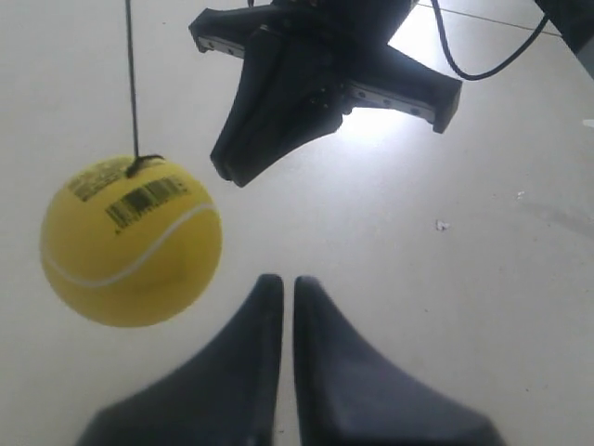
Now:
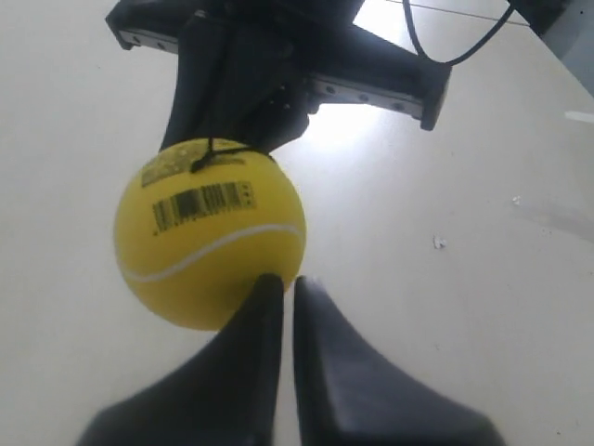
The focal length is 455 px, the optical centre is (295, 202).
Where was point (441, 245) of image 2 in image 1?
[443, 228]
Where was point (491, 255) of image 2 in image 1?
[490, 240]
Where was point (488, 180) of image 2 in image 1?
[498, 178]
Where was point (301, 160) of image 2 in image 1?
[327, 149]
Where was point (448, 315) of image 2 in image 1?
[442, 285]
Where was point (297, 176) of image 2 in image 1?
[322, 162]
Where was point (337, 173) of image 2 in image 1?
[358, 162]
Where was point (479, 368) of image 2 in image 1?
[463, 328]
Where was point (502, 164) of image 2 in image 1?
[514, 165]
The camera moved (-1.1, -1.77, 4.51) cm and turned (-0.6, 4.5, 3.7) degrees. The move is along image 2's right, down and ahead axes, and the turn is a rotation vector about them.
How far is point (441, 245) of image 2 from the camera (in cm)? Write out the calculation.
Same point in image 1: (443, 228)
Lens distortion: small
Corrected for the turn = (443, 228) rotated by (0.6, -4.5, -3.7) degrees = (406, 214)
Parallax in x = 406 - 441 = -35 px
Pixels from centre = 406 - 295 = 111 px
Depth = (focal length × move right - pixels from centre × move ahead) / parallax = (455 × (-1.1) - 111 × 4.51) / (-35) = (-500.5 - 500.61) / (-35) = -1001.11 / (-35) = 28.6 cm
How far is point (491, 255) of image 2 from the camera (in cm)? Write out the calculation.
Same point in image 1: (490, 240)
Lens distortion: small
Corrected for the turn = (490, 240) rotated by (0.6, -4.5, -3.7) degrees = (451, 223)
Parallax in x = 451 - 491 = -40 px
Pixels from centre = 451 - 295 = 156 px
Depth = (focal length × move right - pixels from centre × move ahead) / parallax = (455 × (-1.1) - 156 × 4.51) / (-40) = (-500.5 - 703.56) / (-40) = -1204.06 / (-40) = 30.1 cm
